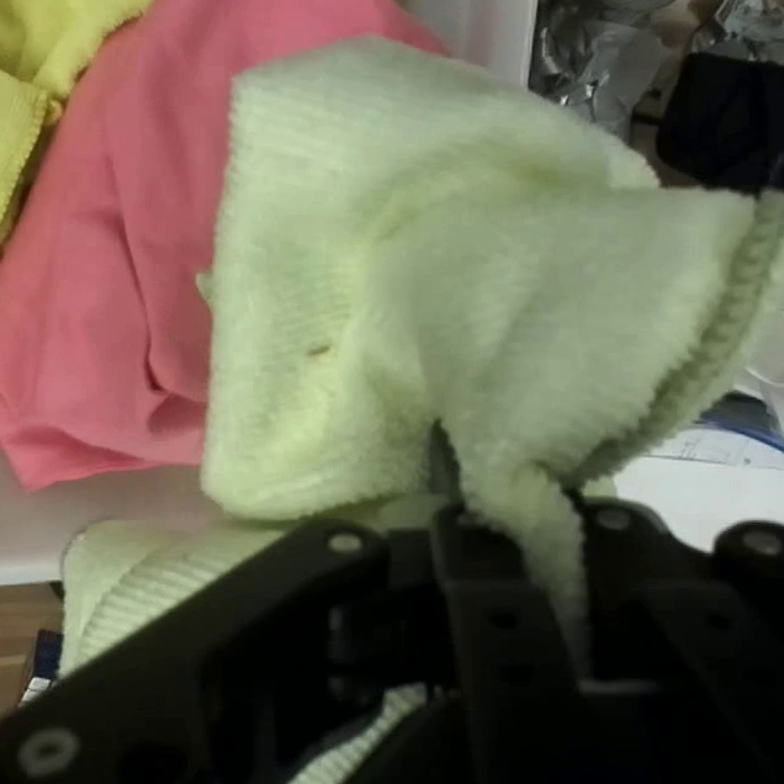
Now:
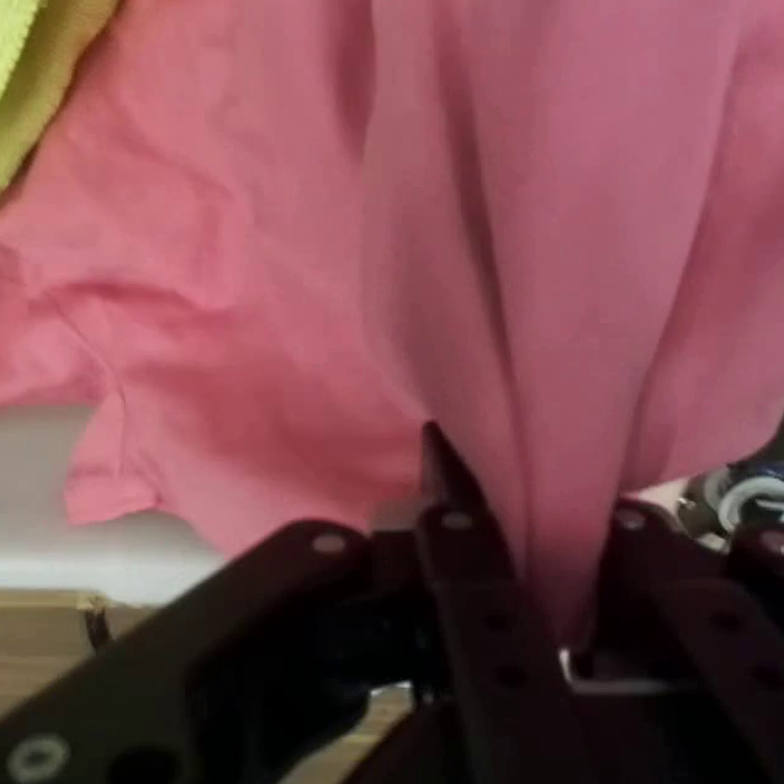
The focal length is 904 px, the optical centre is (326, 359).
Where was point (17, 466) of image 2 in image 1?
out of view
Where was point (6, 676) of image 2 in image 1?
out of view
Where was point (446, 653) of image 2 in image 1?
on the gripper
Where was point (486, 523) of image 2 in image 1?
on the gripper
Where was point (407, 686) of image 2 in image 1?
on the gripper
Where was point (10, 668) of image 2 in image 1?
out of view
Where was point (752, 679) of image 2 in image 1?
on the gripper
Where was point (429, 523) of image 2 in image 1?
on the gripper
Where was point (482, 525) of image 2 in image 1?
on the gripper
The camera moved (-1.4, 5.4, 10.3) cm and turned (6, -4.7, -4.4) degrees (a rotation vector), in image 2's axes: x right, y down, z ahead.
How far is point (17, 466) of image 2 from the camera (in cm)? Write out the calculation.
Same point in image 1: out of view, so can't triangulate
Depth by eye ≈ 31.8 cm
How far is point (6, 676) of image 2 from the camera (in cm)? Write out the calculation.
Same point in image 1: out of view, so can't triangulate
Depth by eye ≈ 77.1 cm
